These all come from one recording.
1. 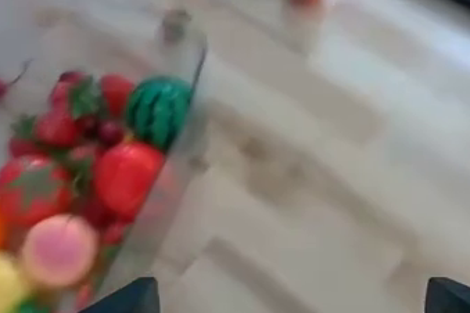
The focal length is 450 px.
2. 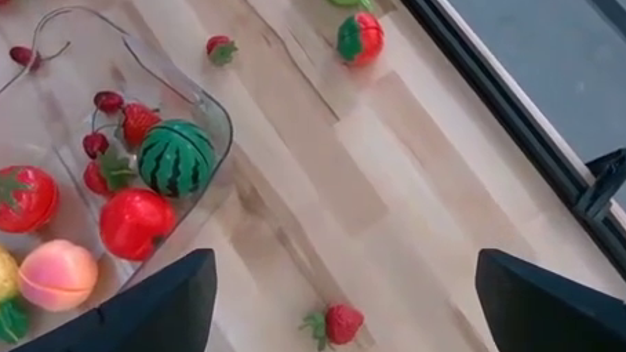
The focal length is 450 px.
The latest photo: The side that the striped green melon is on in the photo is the left.
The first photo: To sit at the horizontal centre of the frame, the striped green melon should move right.
